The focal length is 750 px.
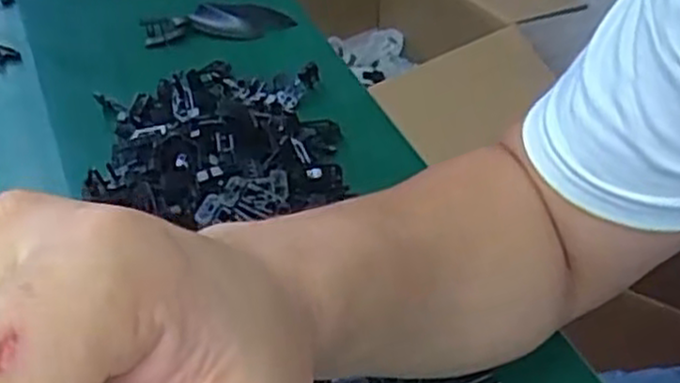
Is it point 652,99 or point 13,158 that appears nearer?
point 652,99

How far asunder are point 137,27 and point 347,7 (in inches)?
30.69

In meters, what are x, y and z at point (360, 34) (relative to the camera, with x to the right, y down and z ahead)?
(0.031, -0.289, 1.438)

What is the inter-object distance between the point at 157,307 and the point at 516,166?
0.889ft

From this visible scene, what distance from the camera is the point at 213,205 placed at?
452 millimetres

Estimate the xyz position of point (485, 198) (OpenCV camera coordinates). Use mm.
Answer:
(64, 4, 352)

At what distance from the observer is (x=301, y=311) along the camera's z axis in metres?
0.202

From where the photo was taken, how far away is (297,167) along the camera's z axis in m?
0.502

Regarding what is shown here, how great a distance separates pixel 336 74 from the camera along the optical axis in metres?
0.621

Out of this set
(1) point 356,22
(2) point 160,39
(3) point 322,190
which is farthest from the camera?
(1) point 356,22

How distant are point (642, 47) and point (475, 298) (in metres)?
0.122

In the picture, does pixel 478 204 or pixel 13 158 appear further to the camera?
pixel 13 158

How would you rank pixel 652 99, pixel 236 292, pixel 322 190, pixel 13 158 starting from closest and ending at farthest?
1. pixel 236 292
2. pixel 652 99
3. pixel 322 190
4. pixel 13 158

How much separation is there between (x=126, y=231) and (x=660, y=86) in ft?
0.820

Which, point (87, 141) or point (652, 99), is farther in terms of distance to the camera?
point (87, 141)

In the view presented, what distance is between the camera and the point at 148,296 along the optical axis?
0.450ft

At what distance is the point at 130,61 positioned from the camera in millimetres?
633

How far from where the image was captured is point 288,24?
67.6 centimetres

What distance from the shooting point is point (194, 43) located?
0.648 meters

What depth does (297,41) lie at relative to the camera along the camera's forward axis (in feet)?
2.150

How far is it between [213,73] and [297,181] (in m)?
0.155

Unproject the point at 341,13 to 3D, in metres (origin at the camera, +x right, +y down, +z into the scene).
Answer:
(-0.004, -0.316, 1.386)

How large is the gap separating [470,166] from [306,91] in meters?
0.252
